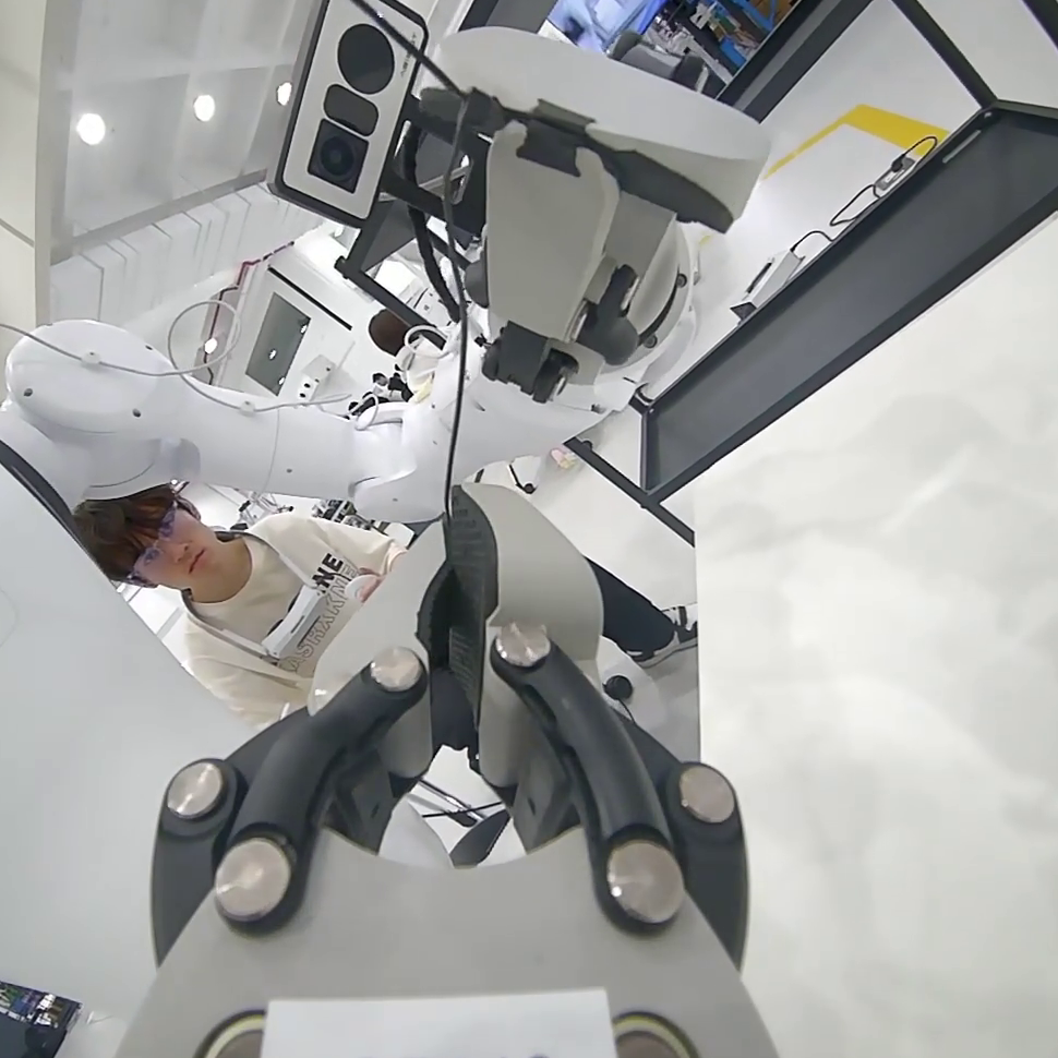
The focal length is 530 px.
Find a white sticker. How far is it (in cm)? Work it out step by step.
Location: (515, 1031)
Opposite edges: (265, 1031), (612, 1031)
Size in pixels = 612 − 265 = 347 px
Actual size ≈ 3.2 cm
Distance from the camera = focal length × actual size / size in pixels = 530 × 3.2 / 347 = 4.9 cm
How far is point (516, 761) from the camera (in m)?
0.085
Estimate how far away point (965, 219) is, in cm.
60.8
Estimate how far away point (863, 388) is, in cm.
37.8
